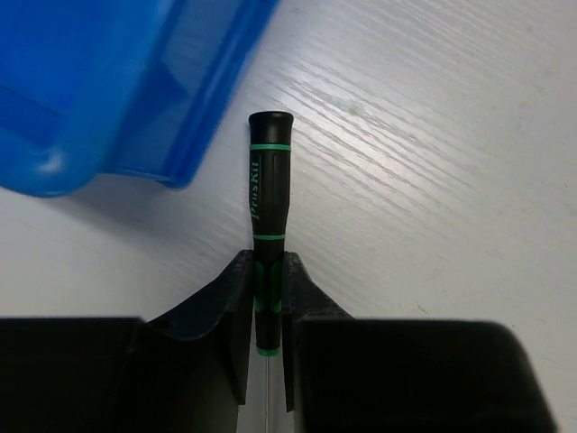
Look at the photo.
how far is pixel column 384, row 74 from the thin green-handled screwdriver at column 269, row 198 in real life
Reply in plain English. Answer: I'd say 7.2 centimeters.
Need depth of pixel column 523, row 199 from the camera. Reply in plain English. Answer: 14.9 centimeters, roughly.
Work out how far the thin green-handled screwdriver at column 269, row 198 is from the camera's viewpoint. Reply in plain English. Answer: The depth is 13.7 centimeters.
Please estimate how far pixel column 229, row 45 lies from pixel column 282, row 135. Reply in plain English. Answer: My estimate is 3.9 centimeters.
